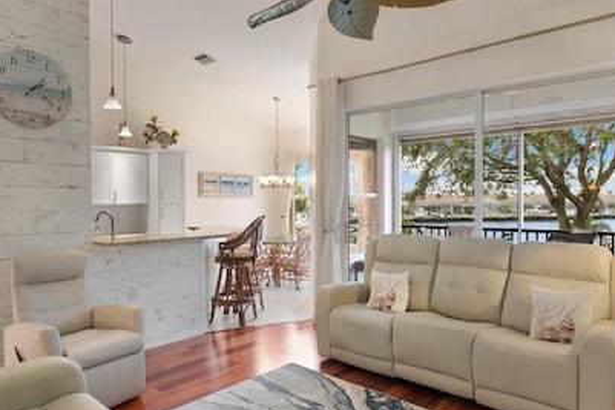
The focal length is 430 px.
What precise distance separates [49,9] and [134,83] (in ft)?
12.0

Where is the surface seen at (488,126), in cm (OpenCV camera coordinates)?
(171, -74, 413)

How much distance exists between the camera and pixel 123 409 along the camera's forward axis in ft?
9.22

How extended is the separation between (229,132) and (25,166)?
5222mm

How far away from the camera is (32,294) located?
9.39 feet

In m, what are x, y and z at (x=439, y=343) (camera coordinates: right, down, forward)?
(0.88, 0.93, 2.94)

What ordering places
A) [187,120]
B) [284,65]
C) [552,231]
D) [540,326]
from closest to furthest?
[540,326]
[552,231]
[284,65]
[187,120]

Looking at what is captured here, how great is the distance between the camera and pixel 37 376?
1870mm

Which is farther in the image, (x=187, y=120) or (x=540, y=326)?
(x=187, y=120)

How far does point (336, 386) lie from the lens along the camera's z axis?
10.2ft

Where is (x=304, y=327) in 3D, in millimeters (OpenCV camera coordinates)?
(-41, 1315, 4615)

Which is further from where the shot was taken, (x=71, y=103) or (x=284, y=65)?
(x=284, y=65)

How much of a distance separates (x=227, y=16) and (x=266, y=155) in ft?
13.4

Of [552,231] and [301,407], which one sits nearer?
[301,407]

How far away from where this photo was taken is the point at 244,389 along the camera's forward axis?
304cm

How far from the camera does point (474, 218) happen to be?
420 centimetres

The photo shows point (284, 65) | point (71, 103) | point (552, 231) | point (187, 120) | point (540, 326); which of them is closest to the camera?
point (540, 326)

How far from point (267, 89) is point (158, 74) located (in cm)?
183

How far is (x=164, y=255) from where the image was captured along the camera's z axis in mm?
4027

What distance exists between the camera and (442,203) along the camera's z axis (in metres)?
4.59

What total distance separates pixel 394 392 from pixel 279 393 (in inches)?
32.2

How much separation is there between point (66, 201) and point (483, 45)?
378 centimetres

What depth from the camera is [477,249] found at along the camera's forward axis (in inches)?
131
